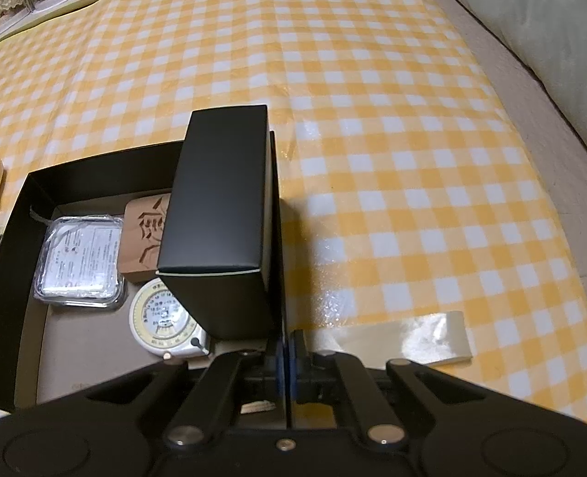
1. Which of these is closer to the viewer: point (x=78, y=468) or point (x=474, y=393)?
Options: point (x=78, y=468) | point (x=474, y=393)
point (x=78, y=468)
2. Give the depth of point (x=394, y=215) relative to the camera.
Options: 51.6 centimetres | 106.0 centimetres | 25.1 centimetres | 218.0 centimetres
25.1 centimetres
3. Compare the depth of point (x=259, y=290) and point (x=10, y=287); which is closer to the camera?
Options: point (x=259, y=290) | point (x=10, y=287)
point (x=259, y=290)
